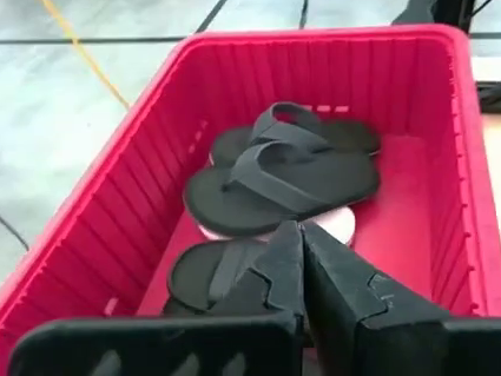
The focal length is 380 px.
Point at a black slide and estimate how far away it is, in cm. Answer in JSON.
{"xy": [343, 134], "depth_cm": 63.3}
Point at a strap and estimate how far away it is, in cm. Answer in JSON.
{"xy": [301, 133], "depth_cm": 57.8}
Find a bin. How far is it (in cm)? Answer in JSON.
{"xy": [384, 76], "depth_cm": 60.5}
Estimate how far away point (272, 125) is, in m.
0.57
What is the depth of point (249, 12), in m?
3.43
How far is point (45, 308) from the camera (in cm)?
37.9
